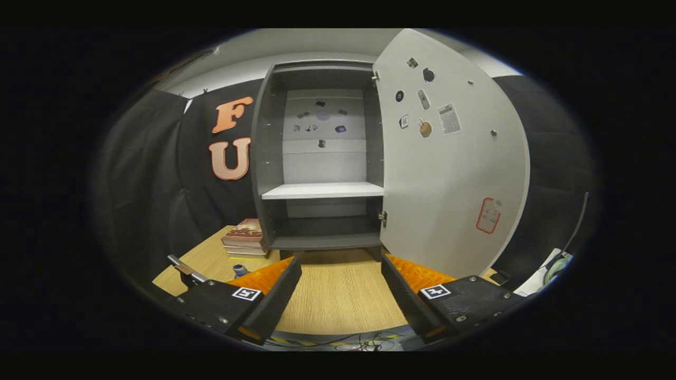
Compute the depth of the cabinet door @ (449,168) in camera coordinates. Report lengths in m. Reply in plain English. It's roughly 0.209 metres from the lens.
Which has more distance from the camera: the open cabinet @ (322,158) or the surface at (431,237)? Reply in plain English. Looks like the open cabinet @ (322,158).
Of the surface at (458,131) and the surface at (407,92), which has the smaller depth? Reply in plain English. The surface at (458,131) is closer to the camera.
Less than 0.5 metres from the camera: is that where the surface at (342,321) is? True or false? True.
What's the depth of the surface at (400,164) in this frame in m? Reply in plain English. Looks like 0.377 metres.
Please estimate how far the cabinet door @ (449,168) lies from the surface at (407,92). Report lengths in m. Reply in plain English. About 0.217 metres, straight-line.
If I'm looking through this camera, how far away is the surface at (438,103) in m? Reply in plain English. 0.196 metres from the camera.
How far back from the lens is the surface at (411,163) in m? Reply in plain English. Roughly 0.326 metres from the viewpoint.
